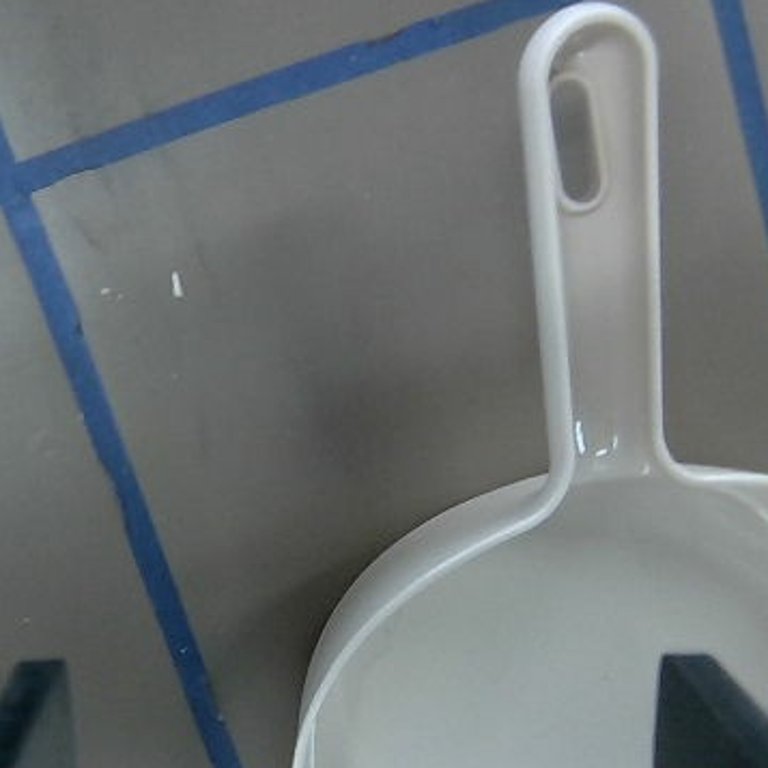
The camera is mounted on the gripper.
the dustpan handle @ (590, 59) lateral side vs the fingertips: Right.
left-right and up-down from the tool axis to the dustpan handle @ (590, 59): 5.9 centimeters to the right and 10.7 centimeters up.
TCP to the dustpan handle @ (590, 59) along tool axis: 11.1 centimeters.
